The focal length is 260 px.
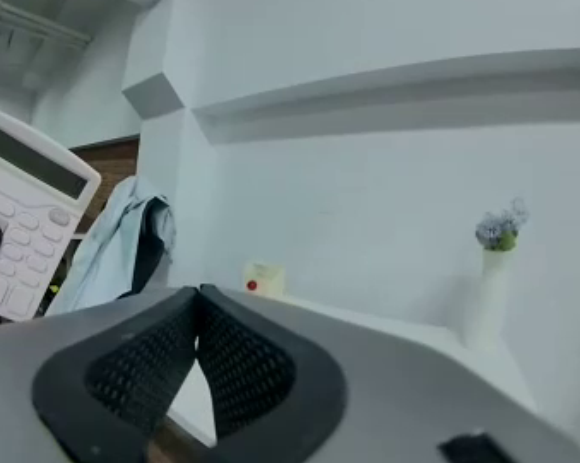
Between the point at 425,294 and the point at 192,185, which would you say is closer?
the point at 425,294

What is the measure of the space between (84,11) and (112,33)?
88.8cm

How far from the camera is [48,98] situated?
2.53m

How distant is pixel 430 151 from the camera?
0.79 m

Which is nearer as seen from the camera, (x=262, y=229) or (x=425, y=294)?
(x=425, y=294)

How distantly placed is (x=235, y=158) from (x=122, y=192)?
20.90 inches

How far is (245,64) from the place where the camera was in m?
0.88

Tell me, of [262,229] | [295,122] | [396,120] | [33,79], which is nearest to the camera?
[396,120]

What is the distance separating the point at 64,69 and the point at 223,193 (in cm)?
365.6

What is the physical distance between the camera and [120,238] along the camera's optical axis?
734 millimetres

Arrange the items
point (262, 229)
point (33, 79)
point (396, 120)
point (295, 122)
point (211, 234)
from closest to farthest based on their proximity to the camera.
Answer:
point (396, 120) < point (295, 122) < point (262, 229) < point (211, 234) < point (33, 79)

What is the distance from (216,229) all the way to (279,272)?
0.49m

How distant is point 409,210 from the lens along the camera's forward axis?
2.755 ft

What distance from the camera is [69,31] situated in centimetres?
158.5

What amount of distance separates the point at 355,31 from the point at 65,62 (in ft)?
13.28

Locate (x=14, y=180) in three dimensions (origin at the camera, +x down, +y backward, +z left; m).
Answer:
(-0.026, -0.121, 0.202)

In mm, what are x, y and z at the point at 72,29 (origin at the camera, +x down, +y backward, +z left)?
(-2206, -1605, 2338)

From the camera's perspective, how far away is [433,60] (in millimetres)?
615

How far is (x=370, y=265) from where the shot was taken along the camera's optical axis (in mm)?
906

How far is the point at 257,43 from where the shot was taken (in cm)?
84.3

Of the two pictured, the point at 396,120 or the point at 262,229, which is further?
the point at 262,229

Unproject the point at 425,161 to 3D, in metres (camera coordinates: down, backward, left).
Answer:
(-0.197, -0.803, -0.432)

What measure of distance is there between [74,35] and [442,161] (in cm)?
354.1
